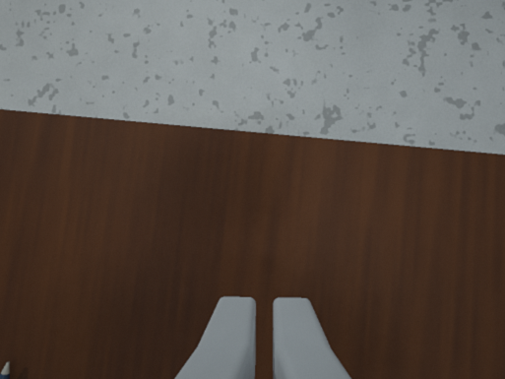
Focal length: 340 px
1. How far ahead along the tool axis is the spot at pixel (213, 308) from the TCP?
Around 5 cm forward.
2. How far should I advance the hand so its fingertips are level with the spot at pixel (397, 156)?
About 6 cm along the axis.
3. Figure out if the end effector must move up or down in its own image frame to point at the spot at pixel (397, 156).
Up, in the image.
